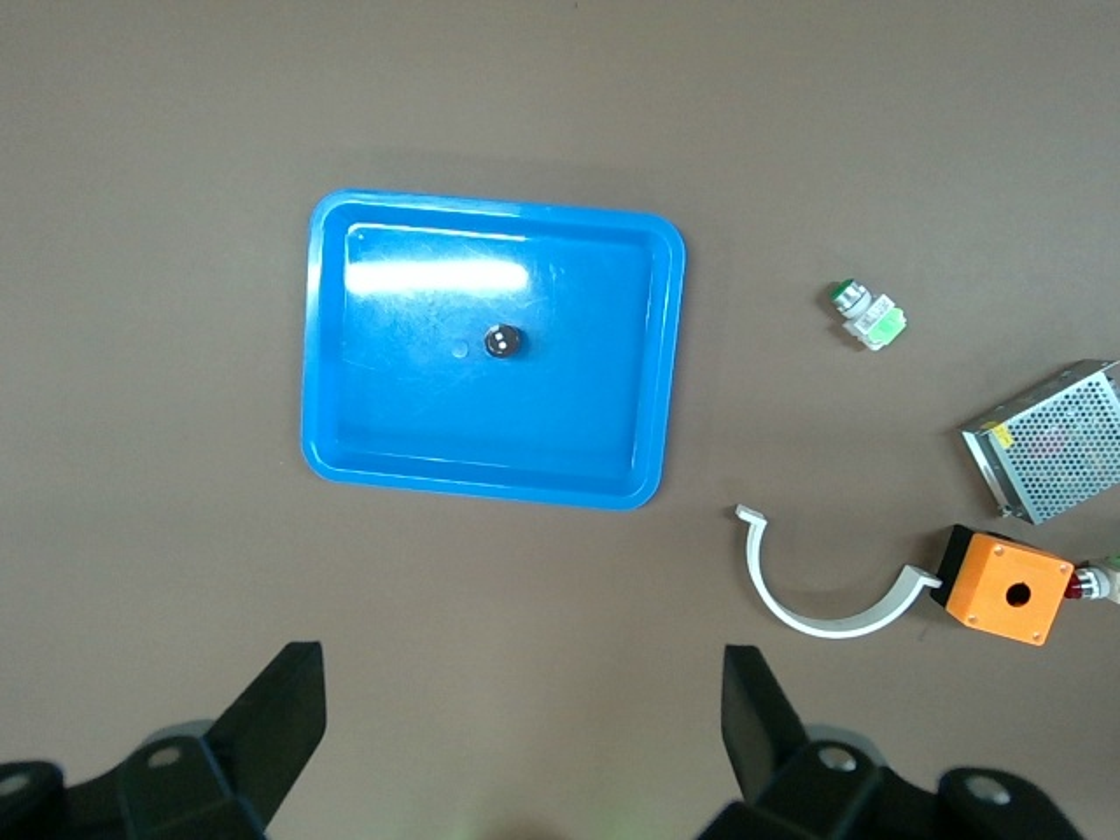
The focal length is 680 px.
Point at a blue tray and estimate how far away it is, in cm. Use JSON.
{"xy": [417, 401], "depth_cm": 64.0}
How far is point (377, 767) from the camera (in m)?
0.694
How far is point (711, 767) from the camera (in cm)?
68.0
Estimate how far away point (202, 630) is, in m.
0.681
